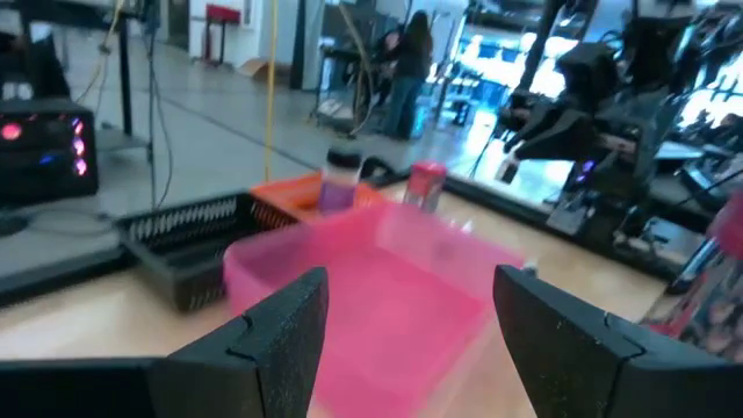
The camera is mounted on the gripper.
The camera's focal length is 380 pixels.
Could you estimate how far the tiny bottle located at 341,168 is from the camera (cm)? Answer: 46.9 cm
tcp to the black basket located at 179,237 along the approach axis, how far
In cm, please. Answer: 26.0 cm
Horizontal alignment with the tiny bottle located at 341,168 requires moving which way, left or right? Answer: left
What left-right shift would put the TCP in line with the black basket located at 179,237 (cm)? Answer: left: 21.5 cm
